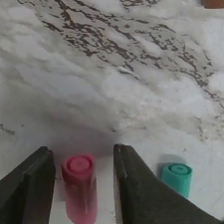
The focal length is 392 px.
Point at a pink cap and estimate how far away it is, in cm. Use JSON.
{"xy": [80, 188], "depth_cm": 13.9}
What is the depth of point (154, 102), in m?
0.151
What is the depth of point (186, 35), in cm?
14.3
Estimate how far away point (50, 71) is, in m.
0.140
